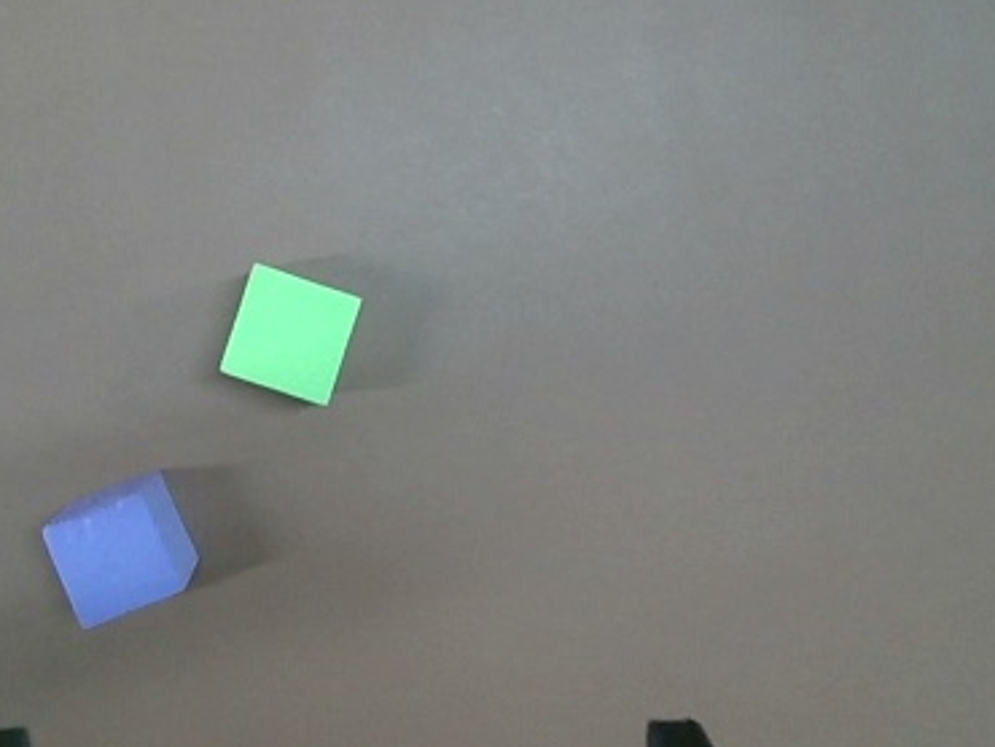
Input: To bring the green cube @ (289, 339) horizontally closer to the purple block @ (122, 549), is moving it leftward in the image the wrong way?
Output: No.
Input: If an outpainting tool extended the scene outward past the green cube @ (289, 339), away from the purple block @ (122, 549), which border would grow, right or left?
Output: Right.
